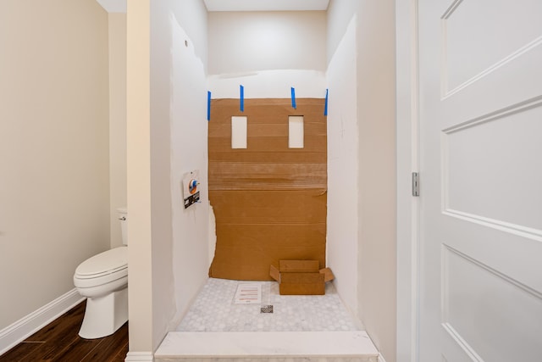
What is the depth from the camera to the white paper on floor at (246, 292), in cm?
198.4
